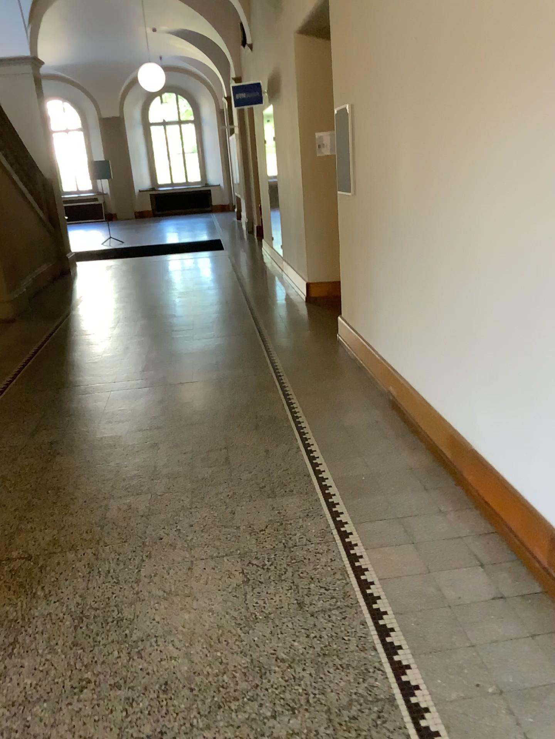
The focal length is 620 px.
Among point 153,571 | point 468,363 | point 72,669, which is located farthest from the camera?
point 468,363

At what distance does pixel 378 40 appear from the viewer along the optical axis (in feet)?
11.2

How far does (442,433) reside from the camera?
10.1ft

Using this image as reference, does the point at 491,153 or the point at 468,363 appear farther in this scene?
the point at 468,363

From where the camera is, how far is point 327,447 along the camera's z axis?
3404 mm

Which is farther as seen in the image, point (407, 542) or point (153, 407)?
point (153, 407)

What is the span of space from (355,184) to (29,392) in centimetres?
283

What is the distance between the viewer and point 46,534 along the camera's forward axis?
2.77 metres

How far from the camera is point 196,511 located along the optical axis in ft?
9.40

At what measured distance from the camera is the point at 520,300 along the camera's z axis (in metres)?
2.24

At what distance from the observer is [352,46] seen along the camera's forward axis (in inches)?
157

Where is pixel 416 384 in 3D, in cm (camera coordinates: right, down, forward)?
(80, 13, 352)

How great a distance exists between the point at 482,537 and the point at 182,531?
127 centimetres

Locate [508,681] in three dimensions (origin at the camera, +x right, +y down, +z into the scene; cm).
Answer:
(69, 95, 182)

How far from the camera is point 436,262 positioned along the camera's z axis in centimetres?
302

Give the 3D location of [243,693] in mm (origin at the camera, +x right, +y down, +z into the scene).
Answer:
(-100, 996, 1849)

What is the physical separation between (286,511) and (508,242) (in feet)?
4.88

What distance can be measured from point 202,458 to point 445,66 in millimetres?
2248

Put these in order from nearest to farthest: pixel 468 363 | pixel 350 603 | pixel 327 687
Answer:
pixel 327 687 → pixel 350 603 → pixel 468 363

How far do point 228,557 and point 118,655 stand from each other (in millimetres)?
597

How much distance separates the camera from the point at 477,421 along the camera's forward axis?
2.71m

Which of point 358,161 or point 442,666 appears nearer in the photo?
point 442,666

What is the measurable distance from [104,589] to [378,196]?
2.75 meters
